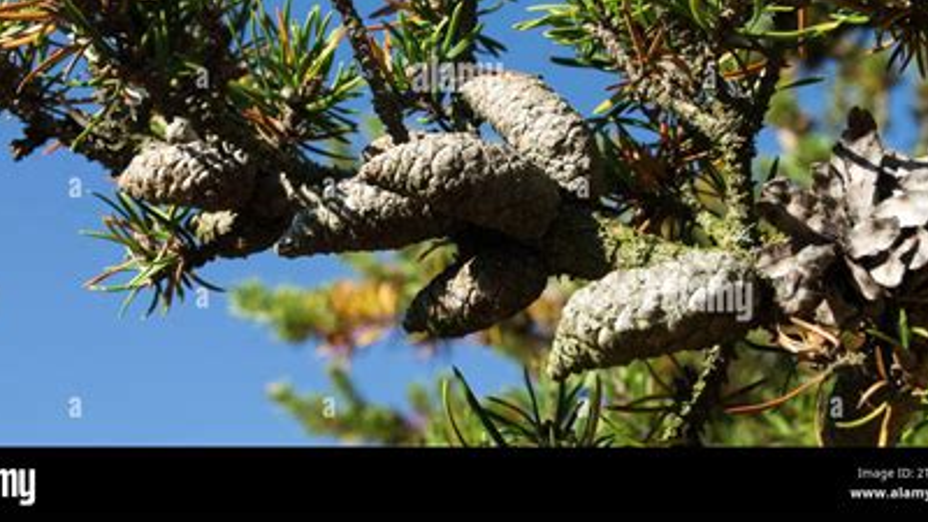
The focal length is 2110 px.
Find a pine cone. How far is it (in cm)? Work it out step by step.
Position in the image: (655, 312)
Endpoints: (553, 344), (755, 279)
Size in the image = sqrt((755 - 553)^2 + (344 - 279)^2) = 212 px
Actual size ≈ 4.4 cm
Depth = focal length * actual size / size in the image = 2110 * 4.4 / 212 = 43.8 cm
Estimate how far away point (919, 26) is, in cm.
53.4
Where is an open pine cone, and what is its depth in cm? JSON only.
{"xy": [859, 226], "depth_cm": 44.1}
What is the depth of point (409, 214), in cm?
46.7
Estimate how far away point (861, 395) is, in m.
0.453
